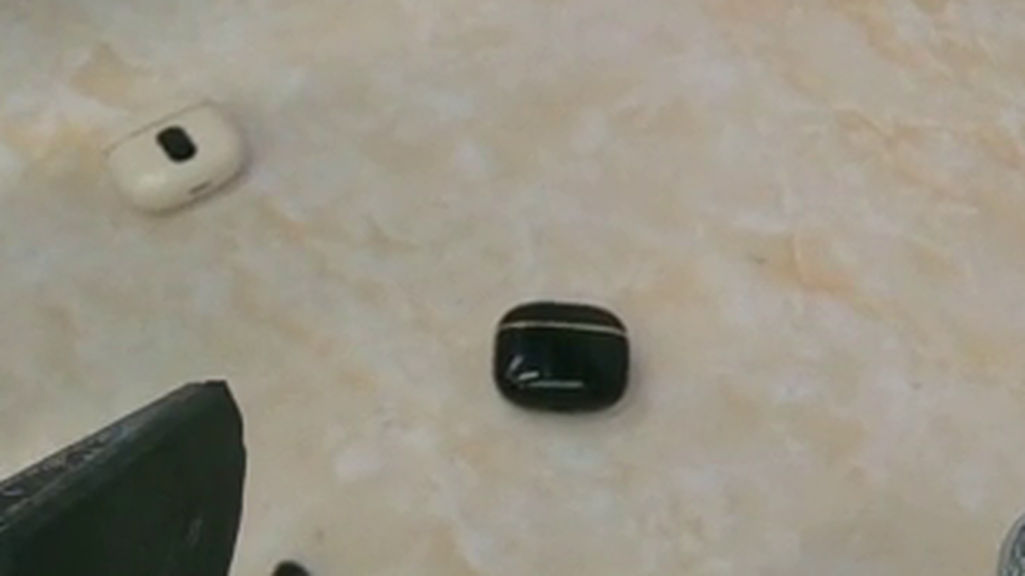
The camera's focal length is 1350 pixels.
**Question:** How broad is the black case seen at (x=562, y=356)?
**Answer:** That'd be about 53mm.

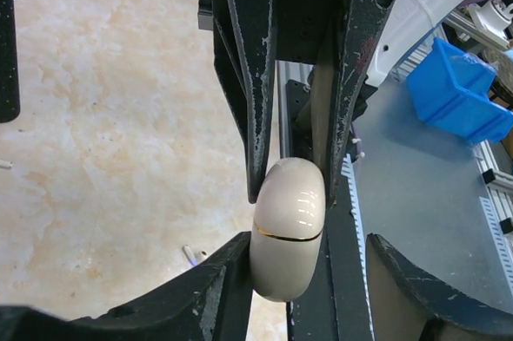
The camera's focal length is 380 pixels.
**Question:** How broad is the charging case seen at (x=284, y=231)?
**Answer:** That'd be about 22mm.

